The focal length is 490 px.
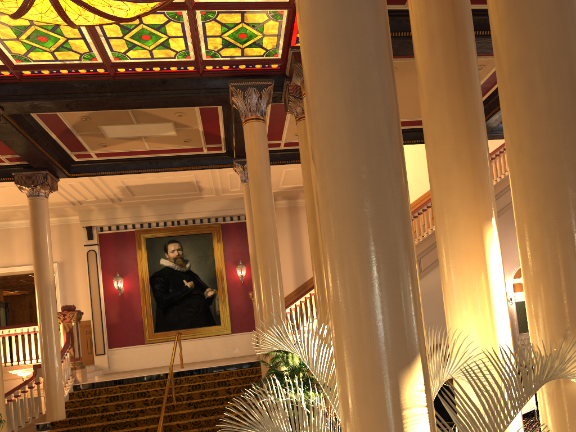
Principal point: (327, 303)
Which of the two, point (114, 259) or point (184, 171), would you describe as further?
point (114, 259)

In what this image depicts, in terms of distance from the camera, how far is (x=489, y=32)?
22.5 feet

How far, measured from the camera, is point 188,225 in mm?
15006

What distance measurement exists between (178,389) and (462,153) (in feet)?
29.9

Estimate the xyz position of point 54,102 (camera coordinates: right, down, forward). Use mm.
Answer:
(-4054, -2954, 7207)

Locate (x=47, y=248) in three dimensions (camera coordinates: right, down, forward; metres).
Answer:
(-5.60, -1.08, 9.78)

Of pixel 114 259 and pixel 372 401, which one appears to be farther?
pixel 114 259

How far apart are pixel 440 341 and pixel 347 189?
36.7 feet

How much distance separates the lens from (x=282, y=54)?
716 cm

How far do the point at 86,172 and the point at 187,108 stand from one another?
3.25 metres

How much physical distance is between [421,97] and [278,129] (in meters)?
7.55

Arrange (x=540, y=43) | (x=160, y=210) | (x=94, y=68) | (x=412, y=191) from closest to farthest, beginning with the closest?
(x=540, y=43), (x=94, y=68), (x=160, y=210), (x=412, y=191)

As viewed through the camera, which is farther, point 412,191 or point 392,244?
point 412,191

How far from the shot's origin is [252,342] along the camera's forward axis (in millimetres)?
15120

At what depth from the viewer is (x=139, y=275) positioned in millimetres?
14653

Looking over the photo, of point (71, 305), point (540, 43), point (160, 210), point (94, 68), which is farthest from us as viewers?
point (160, 210)

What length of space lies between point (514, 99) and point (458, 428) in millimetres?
1357

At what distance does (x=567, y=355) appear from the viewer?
175 cm

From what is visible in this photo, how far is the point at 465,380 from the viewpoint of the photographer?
2.11 metres

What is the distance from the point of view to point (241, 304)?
1515 centimetres

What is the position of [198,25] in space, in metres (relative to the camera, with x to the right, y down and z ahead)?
(-1.70, -3.57, 6.28)

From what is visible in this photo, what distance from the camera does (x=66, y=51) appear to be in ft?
21.3

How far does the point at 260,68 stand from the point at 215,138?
2.74 metres
